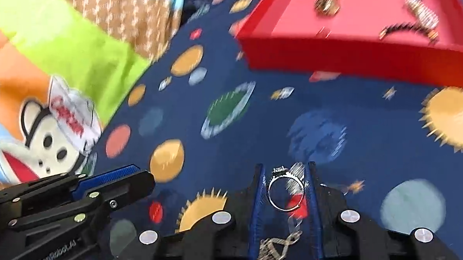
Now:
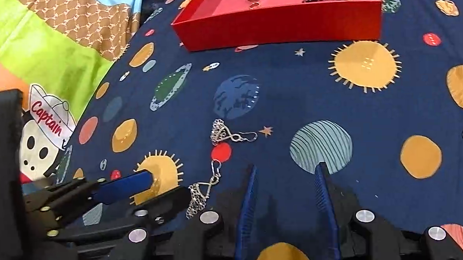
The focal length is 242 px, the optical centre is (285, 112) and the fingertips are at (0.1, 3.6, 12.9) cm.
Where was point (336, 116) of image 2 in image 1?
[430, 175]
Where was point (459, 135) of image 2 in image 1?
out of view
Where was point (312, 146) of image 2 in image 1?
[408, 209]
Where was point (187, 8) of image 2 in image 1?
[250, 17]
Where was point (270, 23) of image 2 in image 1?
[354, 54]
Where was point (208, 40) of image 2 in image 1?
[275, 60]
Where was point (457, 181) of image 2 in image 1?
out of view
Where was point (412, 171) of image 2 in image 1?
out of view
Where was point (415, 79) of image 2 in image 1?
out of view
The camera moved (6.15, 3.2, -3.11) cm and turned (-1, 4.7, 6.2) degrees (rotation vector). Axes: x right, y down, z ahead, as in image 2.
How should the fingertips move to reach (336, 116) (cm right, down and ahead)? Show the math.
Match in image 1: (430, 175)
Lens distortion: too large to triangulate
Depth ≈ 20.2 cm
Right of the camera = (x − centre x) × depth ÷ focal length = (336 − 285) × 20.2 ÷ 242 = 4.3 cm
Down from the camera = (y − centre y) × depth ÷ focal length = (116 − 112) × 20.2 ÷ 242 = 0.3 cm
Offset = (right, down, depth) − fingertips = (4.3, 0.3, 20.2) − (0.1, 3.6, 12.9) = (4.2, -3.3, 7.3) cm
Between the fingers? no
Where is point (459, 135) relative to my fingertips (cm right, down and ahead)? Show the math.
Match in image 1: out of view, so can't triangulate
Depth ≈ 16.3 cm
Right of the camera ≈ 14.4 cm
Down from the camera ≈ 1.9 cm
Offset = (right, down, depth) − fingertips = (14.4, 1.9, 16.3) − (0.1, 3.6, 12.9) = (14.3, -1.7, 3.4) cm
Between the fingers? no
